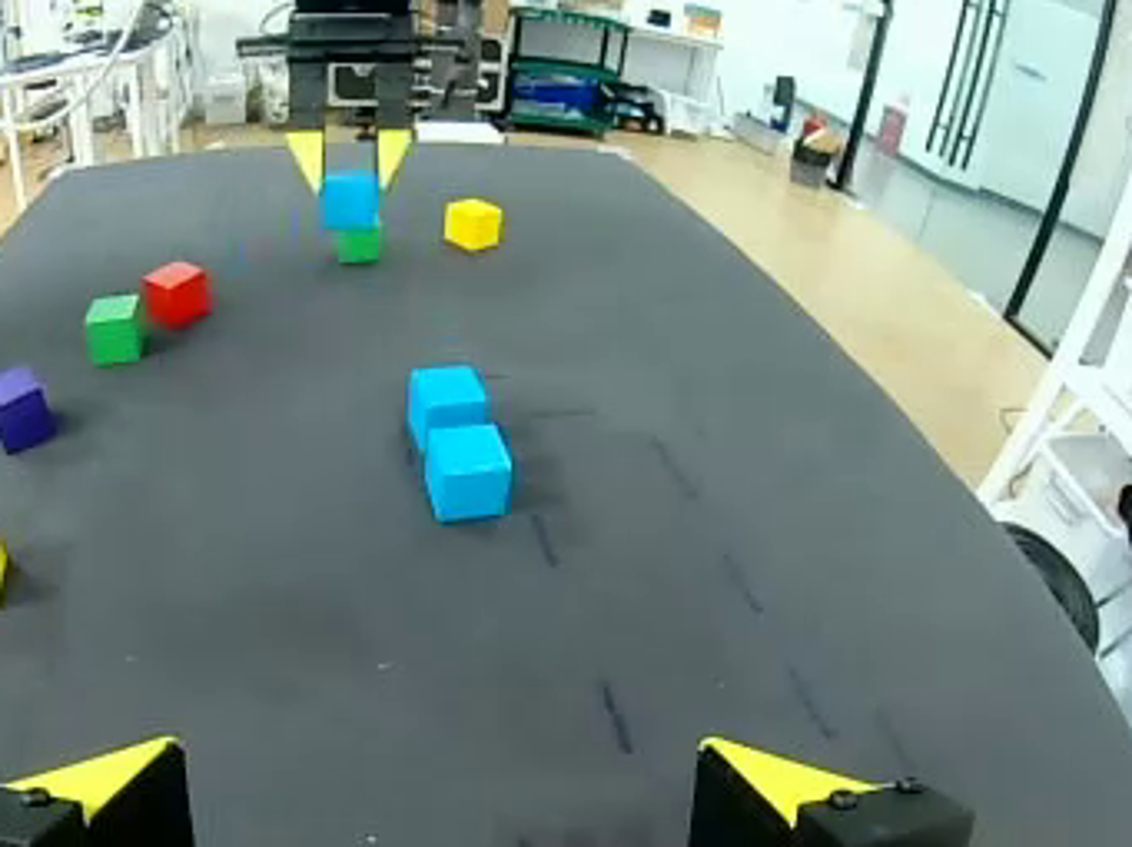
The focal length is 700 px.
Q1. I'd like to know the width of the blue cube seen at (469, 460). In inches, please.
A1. The blue cube seen at (469, 460): about 1.4 inches.

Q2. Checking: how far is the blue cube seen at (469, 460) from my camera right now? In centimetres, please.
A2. Depth: 29.3 centimetres.

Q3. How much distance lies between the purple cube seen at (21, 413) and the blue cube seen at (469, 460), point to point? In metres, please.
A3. Approximately 0.229 metres.

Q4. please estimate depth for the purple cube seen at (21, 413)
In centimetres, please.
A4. 30.2 centimetres from the camera.

